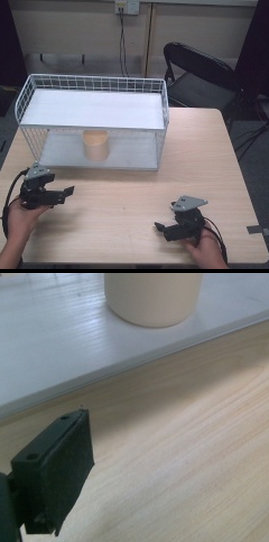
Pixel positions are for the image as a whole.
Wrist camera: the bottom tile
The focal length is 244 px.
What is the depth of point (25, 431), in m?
0.162
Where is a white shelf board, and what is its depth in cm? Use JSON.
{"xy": [6, 357], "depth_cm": 17.6}
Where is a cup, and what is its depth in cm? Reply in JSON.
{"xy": [155, 299], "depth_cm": 18.7}
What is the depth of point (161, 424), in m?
0.177
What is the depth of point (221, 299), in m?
0.251
